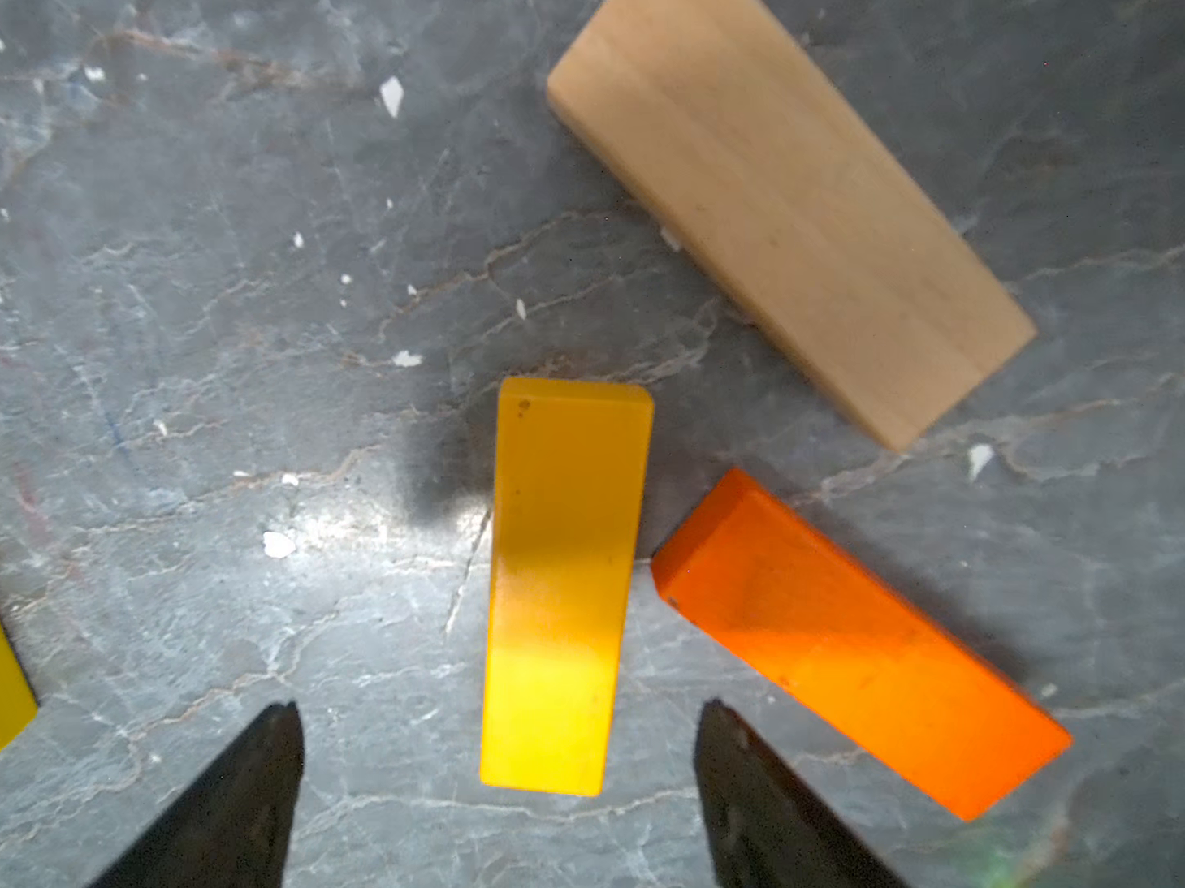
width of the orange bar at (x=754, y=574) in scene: 30 mm
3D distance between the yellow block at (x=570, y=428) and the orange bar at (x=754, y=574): 48 mm
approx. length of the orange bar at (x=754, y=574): 92 mm
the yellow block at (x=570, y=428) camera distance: 104 mm
